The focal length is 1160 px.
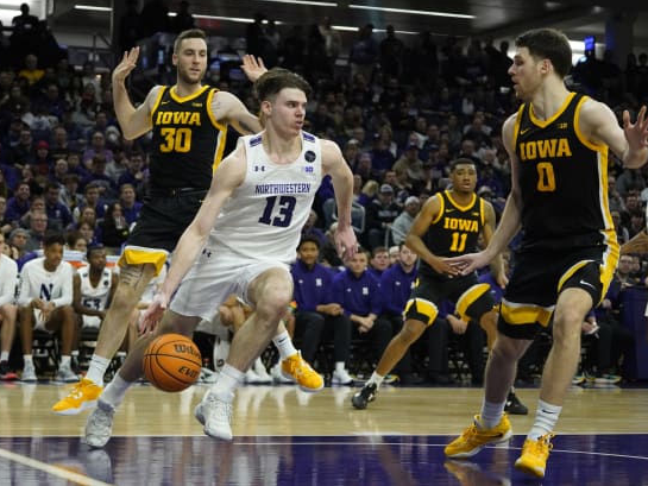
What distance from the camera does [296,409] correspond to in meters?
8.51

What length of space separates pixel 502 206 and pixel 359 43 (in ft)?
24.2

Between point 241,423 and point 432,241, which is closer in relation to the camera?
point 241,423

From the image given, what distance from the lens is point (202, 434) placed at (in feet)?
21.1

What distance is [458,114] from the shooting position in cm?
2198

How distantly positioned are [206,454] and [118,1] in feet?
57.9

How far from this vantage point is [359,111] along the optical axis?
63.7 ft

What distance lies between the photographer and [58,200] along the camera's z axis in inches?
544

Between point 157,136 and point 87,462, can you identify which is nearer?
point 87,462

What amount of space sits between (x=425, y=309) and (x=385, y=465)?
12.3ft

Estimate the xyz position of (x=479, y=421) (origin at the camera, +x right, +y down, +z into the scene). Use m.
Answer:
(0.73, 0.84, 5.47)

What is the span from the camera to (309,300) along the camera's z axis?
12438 millimetres

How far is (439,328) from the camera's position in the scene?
1254cm

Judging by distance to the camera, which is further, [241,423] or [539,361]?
[539,361]

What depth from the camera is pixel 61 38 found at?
89.5 feet

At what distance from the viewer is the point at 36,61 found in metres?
18.4

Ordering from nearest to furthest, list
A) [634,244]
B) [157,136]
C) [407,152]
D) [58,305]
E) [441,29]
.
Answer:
[157,136]
[634,244]
[58,305]
[407,152]
[441,29]

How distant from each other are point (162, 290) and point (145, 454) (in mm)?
961

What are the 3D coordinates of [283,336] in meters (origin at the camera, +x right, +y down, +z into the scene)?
(-0.21, 0.48, 5.91)

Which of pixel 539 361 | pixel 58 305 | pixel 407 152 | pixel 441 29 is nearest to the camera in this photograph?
pixel 58 305

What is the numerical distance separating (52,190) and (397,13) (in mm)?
15098

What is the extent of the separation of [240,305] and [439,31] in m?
17.8

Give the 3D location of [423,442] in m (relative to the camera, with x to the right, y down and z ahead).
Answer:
(0.54, 1.07, 6.24)
